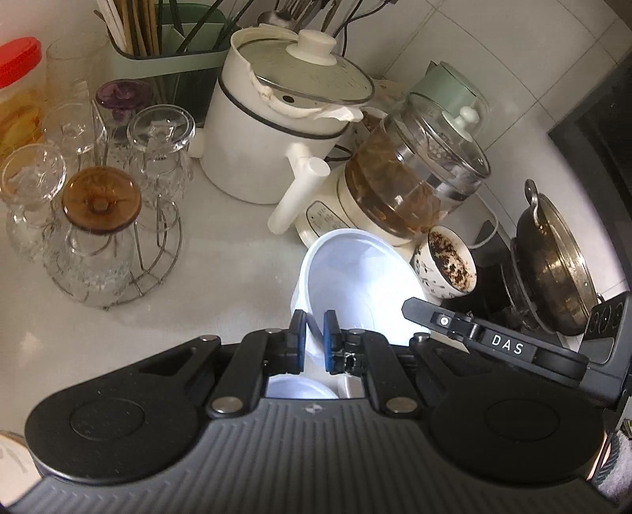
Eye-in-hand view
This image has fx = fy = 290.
Q: depth from camera for point column 122, row 97
Use centimeters. Number only.
A: 20.2
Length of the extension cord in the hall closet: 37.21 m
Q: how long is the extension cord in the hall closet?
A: The extension cord is 37.21 m long.
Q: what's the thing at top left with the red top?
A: It's a clear jar with a red lid and something yellow-orange inside.
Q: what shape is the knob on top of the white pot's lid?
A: It's round.
Q: Along the viewing direction, how far away is the white electric pot at pixel column 277, row 119? Use centimeters. Number only.
A: 27.0
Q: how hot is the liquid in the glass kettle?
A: can't tell from a photo
